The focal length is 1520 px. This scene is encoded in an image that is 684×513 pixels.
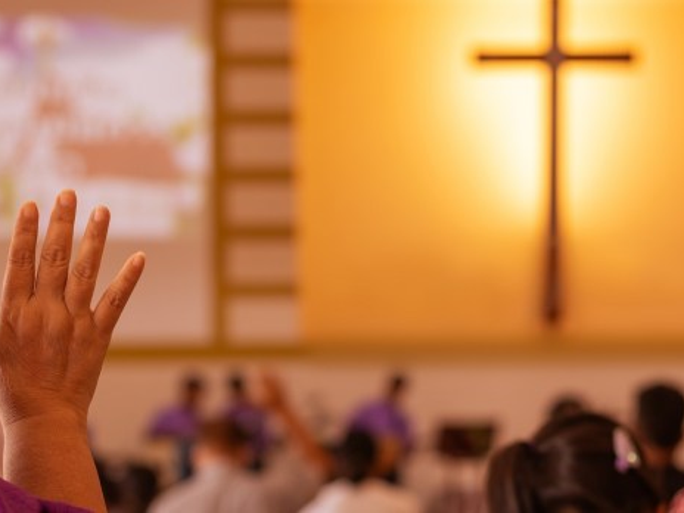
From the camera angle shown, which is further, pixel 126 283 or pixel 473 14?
pixel 473 14

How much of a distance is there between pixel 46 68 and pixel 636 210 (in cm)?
475

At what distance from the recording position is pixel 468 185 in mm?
12072

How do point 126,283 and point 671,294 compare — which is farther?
point 671,294

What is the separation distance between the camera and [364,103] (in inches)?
479

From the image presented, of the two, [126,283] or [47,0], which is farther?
[47,0]

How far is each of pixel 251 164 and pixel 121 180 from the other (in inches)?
45.6

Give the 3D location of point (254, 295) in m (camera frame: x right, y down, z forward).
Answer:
(-0.68, 0.30, 11.86)

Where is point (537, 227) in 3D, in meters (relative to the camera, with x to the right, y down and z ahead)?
(1.55, -0.23, 12.10)

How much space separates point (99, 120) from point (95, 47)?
57cm

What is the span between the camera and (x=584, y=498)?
6.61 ft

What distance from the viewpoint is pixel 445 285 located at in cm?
1211

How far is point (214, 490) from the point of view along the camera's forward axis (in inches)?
237

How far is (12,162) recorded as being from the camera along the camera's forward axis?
11.2 metres

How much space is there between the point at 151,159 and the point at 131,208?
1.29 feet

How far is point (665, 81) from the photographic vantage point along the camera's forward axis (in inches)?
483

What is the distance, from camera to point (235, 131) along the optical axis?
468 inches

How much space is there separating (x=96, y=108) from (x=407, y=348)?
303 cm

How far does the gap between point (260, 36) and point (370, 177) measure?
1.42 metres

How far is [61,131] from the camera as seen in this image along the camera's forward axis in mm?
11339

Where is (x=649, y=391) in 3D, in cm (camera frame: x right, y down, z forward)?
(90, 39, 446)
